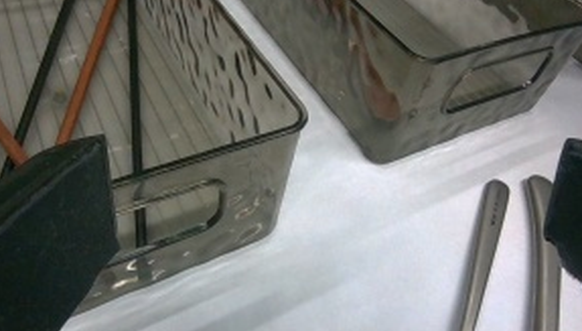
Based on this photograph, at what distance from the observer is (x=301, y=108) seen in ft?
0.544

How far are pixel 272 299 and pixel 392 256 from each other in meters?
0.064

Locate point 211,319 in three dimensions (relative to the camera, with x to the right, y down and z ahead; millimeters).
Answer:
(-33, 64, 187)

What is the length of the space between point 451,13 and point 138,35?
24.6 cm

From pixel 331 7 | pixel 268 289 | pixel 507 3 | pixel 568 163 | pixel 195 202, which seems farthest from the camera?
pixel 507 3

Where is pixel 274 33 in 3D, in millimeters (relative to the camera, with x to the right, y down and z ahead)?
(-12, -96, 315)

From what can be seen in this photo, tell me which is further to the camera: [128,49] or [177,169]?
[128,49]

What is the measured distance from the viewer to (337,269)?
21.1cm

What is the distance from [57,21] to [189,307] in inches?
8.55

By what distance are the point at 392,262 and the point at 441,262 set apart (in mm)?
26

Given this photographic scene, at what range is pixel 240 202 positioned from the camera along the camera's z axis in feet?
0.581

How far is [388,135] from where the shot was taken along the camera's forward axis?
9.54 inches

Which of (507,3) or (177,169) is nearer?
(177,169)

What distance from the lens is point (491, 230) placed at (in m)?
0.237

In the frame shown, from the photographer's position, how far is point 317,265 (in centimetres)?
21.1

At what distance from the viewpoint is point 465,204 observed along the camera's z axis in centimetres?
24.9

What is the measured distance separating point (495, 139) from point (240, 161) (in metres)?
0.203

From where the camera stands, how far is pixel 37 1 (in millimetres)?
306

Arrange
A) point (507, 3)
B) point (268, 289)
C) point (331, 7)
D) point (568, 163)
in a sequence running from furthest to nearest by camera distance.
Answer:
point (507, 3) > point (331, 7) > point (268, 289) > point (568, 163)

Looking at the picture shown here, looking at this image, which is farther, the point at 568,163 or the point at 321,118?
the point at 321,118

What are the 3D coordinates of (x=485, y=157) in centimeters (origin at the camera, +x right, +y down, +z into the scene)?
(12.2, -0.5, 27.7)

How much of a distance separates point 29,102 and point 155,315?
142 mm

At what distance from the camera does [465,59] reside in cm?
21.3
